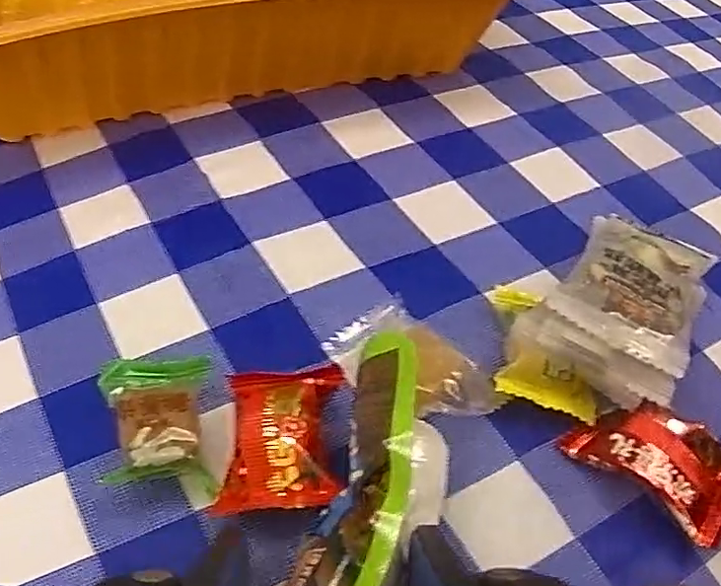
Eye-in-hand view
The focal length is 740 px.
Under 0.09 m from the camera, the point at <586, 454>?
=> No
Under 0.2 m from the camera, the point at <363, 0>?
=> No
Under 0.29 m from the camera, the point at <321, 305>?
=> Yes
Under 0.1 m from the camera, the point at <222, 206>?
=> No
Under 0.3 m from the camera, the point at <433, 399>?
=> Yes
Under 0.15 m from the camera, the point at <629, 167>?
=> No
